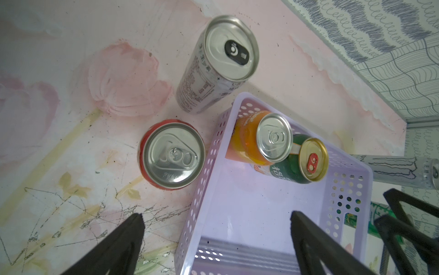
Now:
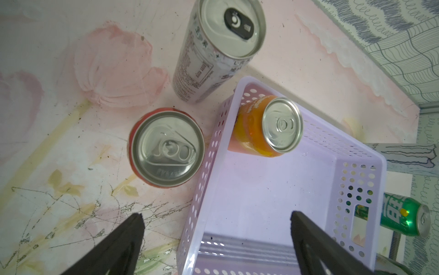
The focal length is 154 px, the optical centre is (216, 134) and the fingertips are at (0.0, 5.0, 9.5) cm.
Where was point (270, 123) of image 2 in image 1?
[264, 136]
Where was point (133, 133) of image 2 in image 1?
[144, 141]
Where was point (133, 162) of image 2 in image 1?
[143, 165]
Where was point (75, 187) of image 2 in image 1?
[82, 189]
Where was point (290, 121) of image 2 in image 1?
[282, 134]
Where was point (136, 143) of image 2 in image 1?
[146, 149]
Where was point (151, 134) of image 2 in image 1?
[159, 142]
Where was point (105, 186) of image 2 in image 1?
[110, 189]
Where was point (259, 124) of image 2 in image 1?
[254, 136]
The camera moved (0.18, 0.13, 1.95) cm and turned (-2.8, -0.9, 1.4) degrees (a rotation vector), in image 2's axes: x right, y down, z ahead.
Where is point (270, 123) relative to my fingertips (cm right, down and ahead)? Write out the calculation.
In image 1: (264, 136)
Lens distortion: small
Corrected for the turn = (264, 136) rotated by (2.8, 0.9, -1.4) degrees = (267, 127)
Disparity in y = 127 - 123 = 4 px, too small to triangulate
Depth ≈ 15.6 cm
Right of the camera = (x - centre x) × depth / focal length = (270 - 216) × 15.6 / 154 = 5.5 cm
Down from the camera = (y - centre y) × depth / focal length = (123 - 134) × 15.6 / 154 = -1.1 cm
Offset = (right, down, depth) - fingertips = (5.5, -1.1, 15.6) - (0.0, 5.0, 9.5) = (5.5, -6.1, 6.1) cm
Between the fingers? no
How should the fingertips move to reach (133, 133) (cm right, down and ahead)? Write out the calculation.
In image 1: (144, 141)
Lens distortion: small
Corrected for the turn = (144, 141) rotated by (2.8, 0.9, -1.4) degrees = (147, 135)
Disparity in x = 147 - 133 = 14 px
Pixels from centre = 147 - 216 = -69 px
Depth = (focal length × move right - pixels from centre × move ahead) / disparity = (154 × 0.18 - (-69) × 1.95) / 14 = (27.72 - (-134.55)) / 14 = 162.27 / 14 = 11.6 cm
Right of the camera = (x - centre x) × depth / focal length = (133 - 216) × 11.6 / 154 = -6.3 cm
Down from the camera = (y - centre y) × depth / focal length = (133 - 134) × 11.6 / 154 = -0.1 cm
Offset = (right, down, depth) - fingertips = (-6.3, -0.1, 11.6) - (0.0, 5.0, 9.5) = (-6.3, -5.1, 2.1) cm
Between the fingers? no
